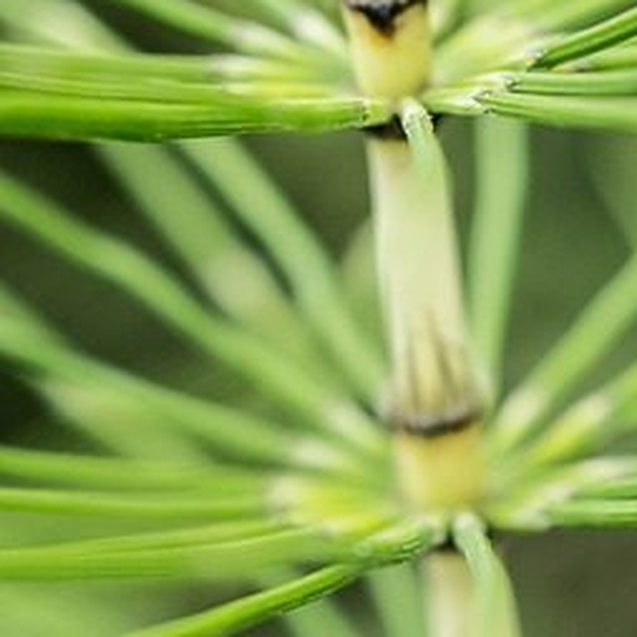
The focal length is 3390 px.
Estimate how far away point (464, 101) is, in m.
0.310
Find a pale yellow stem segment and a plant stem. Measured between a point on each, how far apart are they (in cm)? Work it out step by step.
Pale yellow stem segment: pixel (424, 321), depth ≈ 34.1 cm
Plant stem: pixel (396, 76), depth ≈ 32.5 cm
Difference across the image ≈ 2.4 cm
Depth difference = 34.1 − 32.5 = 1.6 cm
Distance = √(difference across the image² + depth difference²) = √(2.4² + 1.6²) = 2.9 cm
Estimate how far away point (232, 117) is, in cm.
28.7
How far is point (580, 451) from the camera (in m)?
0.360
